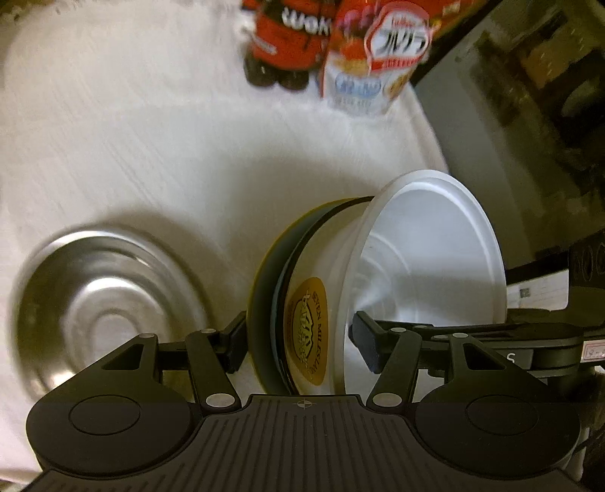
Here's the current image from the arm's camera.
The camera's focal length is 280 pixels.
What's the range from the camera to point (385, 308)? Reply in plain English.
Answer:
Along the camera's viewing axis, point (385, 308) is 22cm out.
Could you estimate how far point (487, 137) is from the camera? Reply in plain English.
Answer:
The estimated depth of point (487, 137) from the camera is 30cm.
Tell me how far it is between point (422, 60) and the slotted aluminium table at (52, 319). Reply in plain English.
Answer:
I can't answer that: there isn't a slotted aluminium table in the photo.
